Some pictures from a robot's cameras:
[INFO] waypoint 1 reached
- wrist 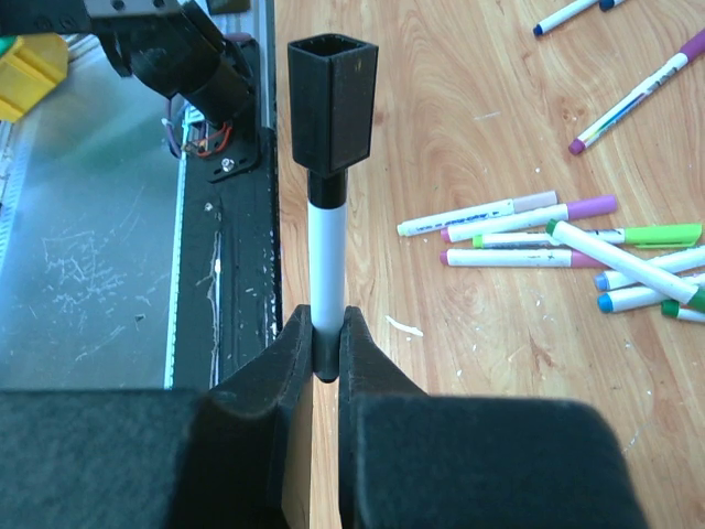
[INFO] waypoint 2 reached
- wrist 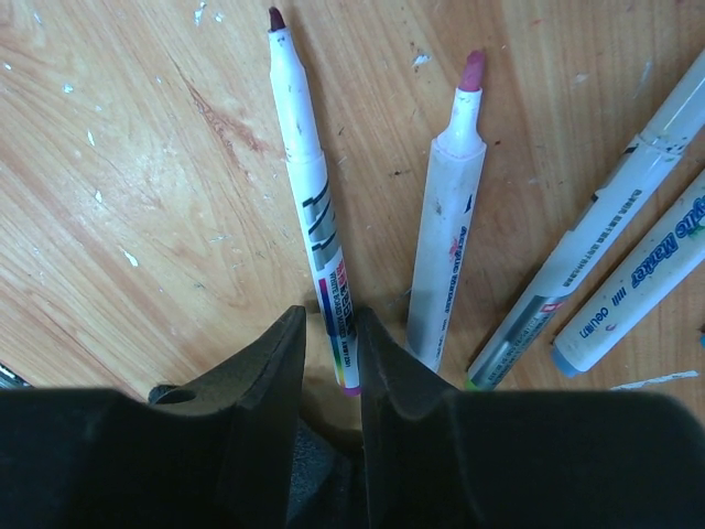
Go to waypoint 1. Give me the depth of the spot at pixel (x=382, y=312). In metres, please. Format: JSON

{"result_m": 0.349}

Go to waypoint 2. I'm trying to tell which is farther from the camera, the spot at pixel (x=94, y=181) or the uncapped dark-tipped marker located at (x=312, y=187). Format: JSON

{"result": "spot at pixel (x=94, y=181)"}

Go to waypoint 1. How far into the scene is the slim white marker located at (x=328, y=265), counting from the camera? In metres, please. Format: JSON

{"result_m": 0.107}

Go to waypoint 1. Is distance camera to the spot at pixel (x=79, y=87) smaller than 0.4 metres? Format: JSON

{"result": false}

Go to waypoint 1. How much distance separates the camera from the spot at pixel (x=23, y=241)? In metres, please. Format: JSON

{"result_m": 0.617}

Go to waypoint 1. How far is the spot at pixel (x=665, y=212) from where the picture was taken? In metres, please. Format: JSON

{"result_m": 0.288}

